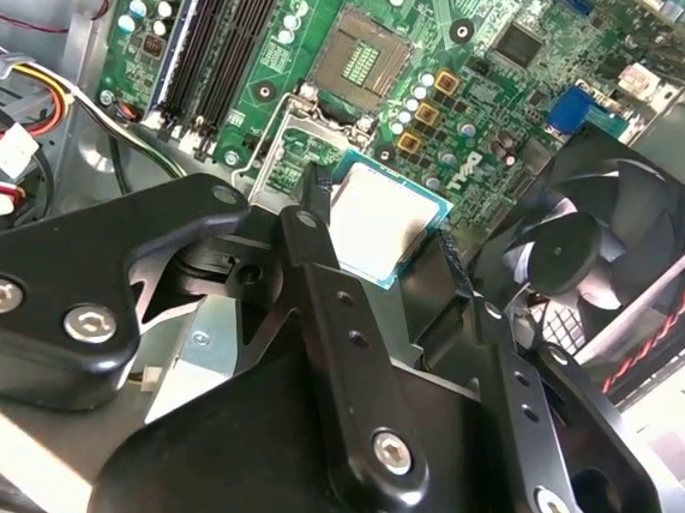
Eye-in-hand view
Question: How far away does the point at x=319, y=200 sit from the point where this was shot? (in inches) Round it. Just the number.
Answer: 5

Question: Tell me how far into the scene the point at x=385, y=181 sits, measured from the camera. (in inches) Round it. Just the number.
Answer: 6

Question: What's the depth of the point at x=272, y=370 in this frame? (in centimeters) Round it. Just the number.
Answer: 7

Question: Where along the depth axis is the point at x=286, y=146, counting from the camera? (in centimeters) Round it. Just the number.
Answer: 27

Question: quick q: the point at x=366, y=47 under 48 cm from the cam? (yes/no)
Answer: Yes.

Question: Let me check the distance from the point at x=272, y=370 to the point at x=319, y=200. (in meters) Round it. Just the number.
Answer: 0.06

